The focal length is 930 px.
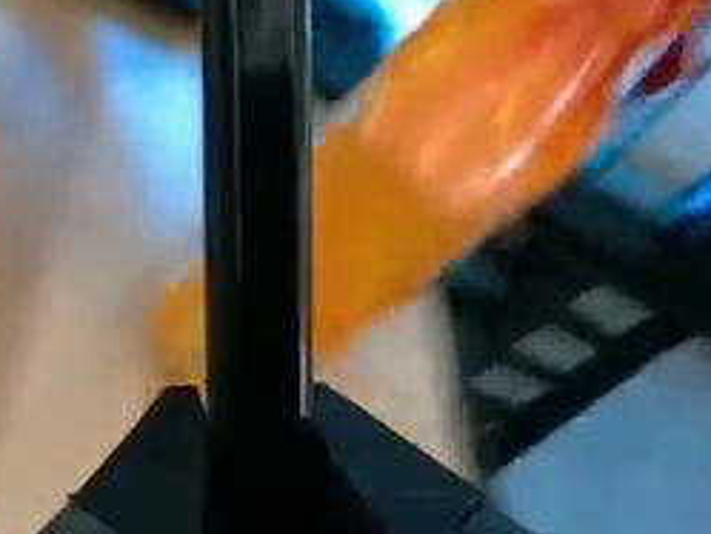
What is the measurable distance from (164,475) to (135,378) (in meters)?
0.255

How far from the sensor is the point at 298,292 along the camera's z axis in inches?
3.45

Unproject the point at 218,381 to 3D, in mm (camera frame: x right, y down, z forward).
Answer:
(-13, 11, 87)

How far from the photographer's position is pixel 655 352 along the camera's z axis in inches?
26.63

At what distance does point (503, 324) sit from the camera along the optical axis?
2.147 feet

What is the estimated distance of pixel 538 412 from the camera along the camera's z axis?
2.293 ft

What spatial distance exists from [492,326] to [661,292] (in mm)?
106

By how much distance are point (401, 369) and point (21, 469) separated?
0.716 ft

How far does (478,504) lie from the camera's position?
79 mm

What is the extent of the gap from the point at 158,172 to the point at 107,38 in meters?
0.107

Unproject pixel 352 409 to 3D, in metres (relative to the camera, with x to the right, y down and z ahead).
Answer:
(-0.001, 0.015, 0.100)

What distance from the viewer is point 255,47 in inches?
3.37

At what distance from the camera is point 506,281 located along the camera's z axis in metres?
0.636

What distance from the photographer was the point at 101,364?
1.045 feet

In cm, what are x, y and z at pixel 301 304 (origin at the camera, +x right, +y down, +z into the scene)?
(-0.5, 0.4, 8.8)

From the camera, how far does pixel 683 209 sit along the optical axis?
67.9cm
